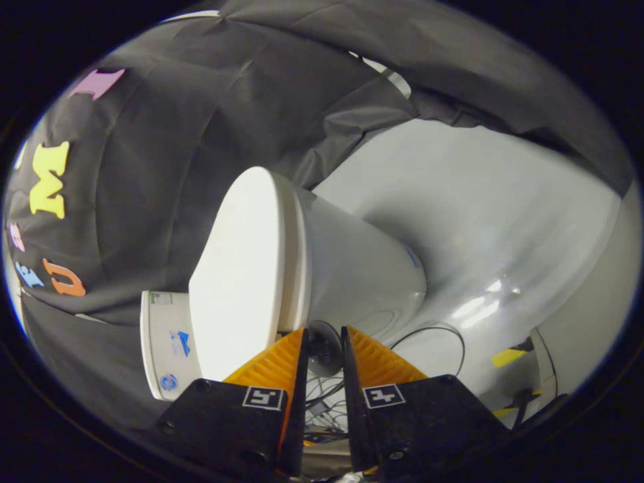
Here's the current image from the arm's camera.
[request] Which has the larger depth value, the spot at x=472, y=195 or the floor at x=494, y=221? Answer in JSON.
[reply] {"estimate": "spot at x=472, y=195"}
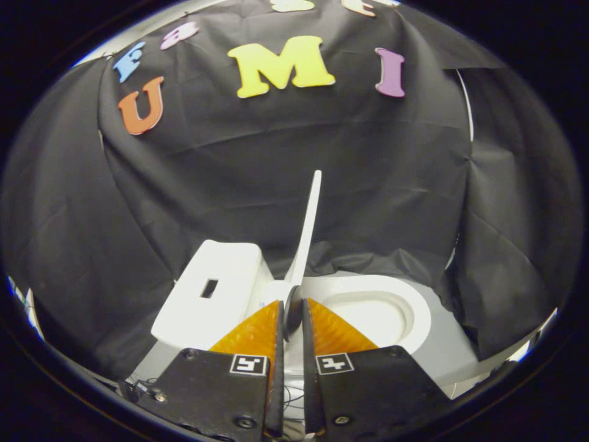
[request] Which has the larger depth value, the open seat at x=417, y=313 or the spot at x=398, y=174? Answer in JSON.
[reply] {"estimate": "spot at x=398, y=174"}
